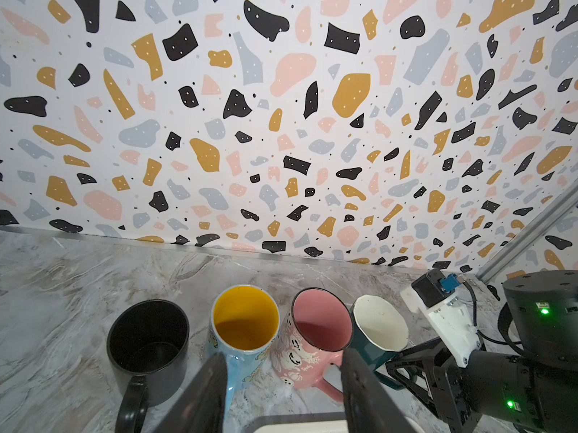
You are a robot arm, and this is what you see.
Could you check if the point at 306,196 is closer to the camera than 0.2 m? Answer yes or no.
No.
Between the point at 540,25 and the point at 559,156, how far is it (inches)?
~11.6 in.
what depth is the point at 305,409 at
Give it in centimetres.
~33.5 cm.
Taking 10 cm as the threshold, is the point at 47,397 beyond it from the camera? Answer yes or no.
Yes.
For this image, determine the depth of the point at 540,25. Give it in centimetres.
~39.1 cm.
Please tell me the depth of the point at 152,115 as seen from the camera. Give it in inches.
~14.4 in.
